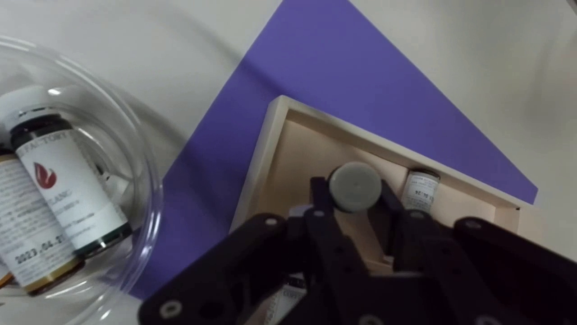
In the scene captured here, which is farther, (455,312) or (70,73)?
(70,73)

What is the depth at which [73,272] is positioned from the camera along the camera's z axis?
0.149 m

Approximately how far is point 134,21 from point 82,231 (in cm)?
13.1

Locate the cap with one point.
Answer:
(354,187)

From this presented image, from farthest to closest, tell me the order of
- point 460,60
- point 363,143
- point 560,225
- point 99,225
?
point 560,225, point 460,60, point 363,143, point 99,225

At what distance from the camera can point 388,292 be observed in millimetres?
85

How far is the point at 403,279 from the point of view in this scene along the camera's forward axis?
0.312 ft

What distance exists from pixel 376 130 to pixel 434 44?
0.345 feet

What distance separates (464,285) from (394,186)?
192 millimetres

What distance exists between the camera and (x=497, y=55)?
1.097ft

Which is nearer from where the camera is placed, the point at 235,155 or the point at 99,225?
the point at 99,225

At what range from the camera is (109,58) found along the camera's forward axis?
0.647ft

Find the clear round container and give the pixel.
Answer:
[153, 180]

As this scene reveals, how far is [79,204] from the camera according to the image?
14.6cm

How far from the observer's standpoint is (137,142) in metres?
0.201

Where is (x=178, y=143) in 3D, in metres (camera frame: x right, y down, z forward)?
(-0.071, -0.014, 0.210)

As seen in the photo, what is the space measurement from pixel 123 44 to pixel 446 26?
0.273 meters

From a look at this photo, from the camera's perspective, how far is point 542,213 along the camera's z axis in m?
0.357

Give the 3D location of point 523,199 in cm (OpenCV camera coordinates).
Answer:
(24.3, 3.6, 34.4)
